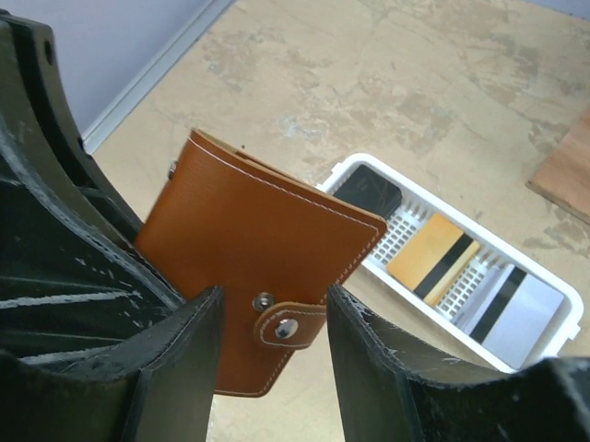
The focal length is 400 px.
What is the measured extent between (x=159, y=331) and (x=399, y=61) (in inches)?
21.76

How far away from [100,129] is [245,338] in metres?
0.530

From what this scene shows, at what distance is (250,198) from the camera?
0.425ft

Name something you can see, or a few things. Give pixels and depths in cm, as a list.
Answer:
- card holder (258,240): 13.8 cm
- white tray (567,318): 37.0 cm

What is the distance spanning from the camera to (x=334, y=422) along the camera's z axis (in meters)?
0.393

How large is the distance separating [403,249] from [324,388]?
0.164 metres

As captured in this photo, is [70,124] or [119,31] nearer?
[70,124]

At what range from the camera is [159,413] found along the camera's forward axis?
0.071m

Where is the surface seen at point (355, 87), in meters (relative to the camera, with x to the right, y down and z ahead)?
(0.081, -0.181, 0.548)

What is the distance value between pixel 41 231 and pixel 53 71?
53 mm

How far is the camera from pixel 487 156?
0.487m

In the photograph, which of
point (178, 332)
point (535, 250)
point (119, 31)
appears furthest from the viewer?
point (119, 31)

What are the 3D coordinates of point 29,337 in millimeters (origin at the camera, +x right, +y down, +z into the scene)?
(-88, 39, 128)

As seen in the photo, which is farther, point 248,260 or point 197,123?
point 197,123

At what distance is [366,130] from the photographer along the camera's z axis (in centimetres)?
51.9

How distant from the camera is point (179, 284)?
0.470 ft

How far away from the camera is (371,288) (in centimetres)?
44.0

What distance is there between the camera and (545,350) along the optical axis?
0.362m
